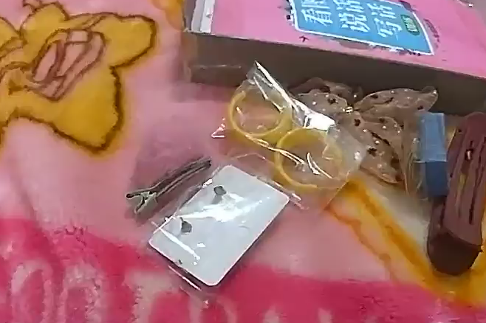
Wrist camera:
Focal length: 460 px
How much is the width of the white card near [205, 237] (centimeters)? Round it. approx. 4 centimeters
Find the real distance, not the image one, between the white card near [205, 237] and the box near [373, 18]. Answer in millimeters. approx. 276 millimeters
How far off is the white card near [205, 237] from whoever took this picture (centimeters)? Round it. approx. 21 centimeters
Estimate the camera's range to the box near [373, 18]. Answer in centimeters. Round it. approx. 36 centimeters
